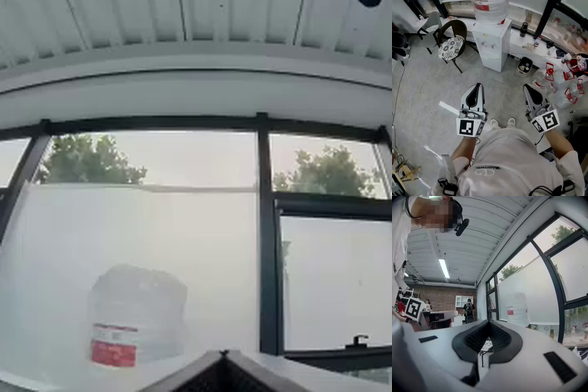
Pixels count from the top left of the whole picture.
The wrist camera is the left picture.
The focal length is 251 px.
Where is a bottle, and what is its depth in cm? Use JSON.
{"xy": [136, 320], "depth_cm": 57.7}
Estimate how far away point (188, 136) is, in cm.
165.9
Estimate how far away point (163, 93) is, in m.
1.520
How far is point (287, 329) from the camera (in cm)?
112.2
